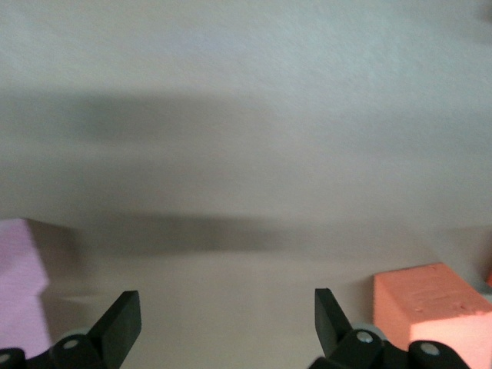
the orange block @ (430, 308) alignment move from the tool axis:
14.8 cm to the right / 3.8 cm down
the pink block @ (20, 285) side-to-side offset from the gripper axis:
14.7 cm to the left
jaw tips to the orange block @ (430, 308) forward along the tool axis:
5.1 cm
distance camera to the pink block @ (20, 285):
20.5 cm
